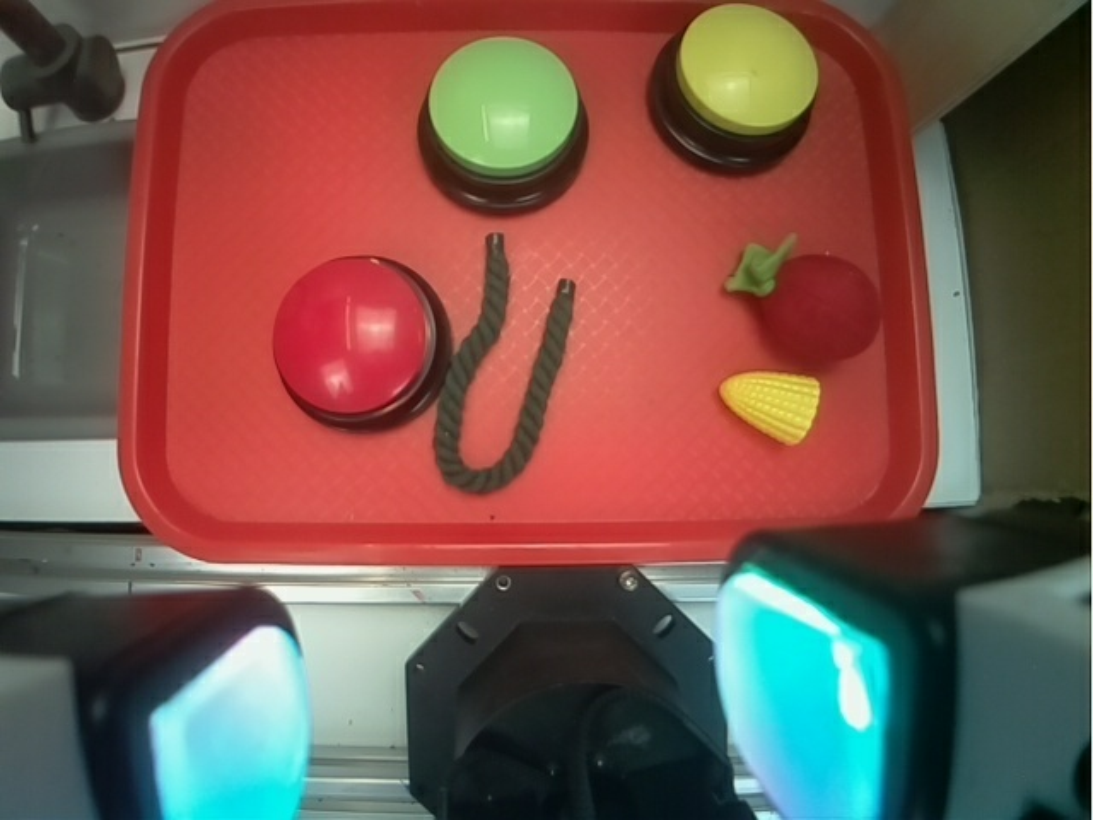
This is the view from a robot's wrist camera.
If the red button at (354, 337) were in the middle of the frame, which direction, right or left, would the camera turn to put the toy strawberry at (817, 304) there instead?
Right.
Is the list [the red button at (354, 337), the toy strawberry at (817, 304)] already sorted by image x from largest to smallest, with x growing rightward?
No.
